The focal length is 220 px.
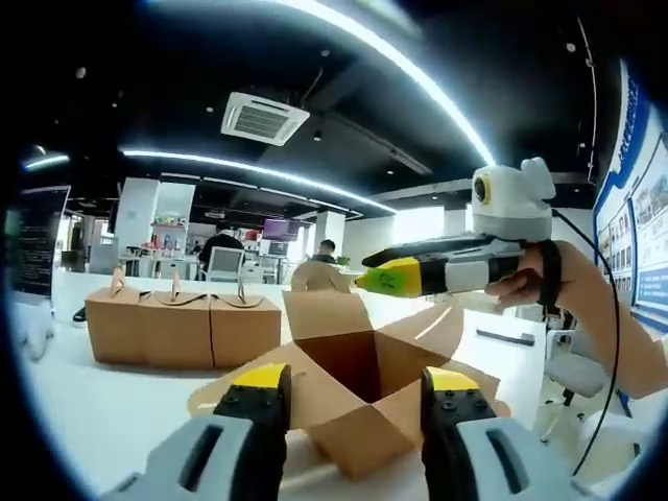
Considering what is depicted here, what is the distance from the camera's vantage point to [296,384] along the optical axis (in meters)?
0.116

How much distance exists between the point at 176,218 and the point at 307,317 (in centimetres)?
413.6

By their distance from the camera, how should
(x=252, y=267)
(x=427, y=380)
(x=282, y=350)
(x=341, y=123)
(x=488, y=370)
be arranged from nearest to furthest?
(x=427, y=380) → (x=282, y=350) → (x=488, y=370) → (x=341, y=123) → (x=252, y=267)

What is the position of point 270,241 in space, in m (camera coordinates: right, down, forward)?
(-1.315, -0.451, 3.510)

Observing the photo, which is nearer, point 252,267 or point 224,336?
point 224,336

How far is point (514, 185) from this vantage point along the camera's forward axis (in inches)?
5.36

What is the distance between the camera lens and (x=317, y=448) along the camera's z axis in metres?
0.133

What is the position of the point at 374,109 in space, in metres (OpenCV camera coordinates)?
(0.302, -1.952, 2.172)

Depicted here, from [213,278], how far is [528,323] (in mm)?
2917

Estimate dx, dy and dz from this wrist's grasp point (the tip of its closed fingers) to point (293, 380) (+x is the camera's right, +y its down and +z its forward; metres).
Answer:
(-0.031, 0.018, -0.005)

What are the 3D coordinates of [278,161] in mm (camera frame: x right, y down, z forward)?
(-1310, -1972, 3560)

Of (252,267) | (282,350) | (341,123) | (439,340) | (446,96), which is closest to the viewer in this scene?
(282,350)

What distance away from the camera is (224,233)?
245.1cm

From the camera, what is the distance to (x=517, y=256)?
138 mm

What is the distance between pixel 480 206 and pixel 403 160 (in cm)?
377.5

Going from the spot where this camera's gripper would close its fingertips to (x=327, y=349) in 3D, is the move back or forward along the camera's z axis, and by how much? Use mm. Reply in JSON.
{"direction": "forward", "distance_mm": 70}

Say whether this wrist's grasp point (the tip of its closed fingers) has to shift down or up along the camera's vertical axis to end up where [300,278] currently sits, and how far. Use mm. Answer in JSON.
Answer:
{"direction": "up", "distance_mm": 41}

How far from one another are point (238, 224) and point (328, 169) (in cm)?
307.9

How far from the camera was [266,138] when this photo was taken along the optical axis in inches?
93.03

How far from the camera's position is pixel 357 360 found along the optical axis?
0.699ft

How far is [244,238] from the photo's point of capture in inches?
210.58

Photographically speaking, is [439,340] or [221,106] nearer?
[439,340]

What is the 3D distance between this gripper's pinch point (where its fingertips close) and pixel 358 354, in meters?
0.098

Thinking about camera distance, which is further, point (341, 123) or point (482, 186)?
point (341, 123)

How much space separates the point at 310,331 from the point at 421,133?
10.760 ft

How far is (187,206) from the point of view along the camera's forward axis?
3.054 meters

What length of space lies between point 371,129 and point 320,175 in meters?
1.852
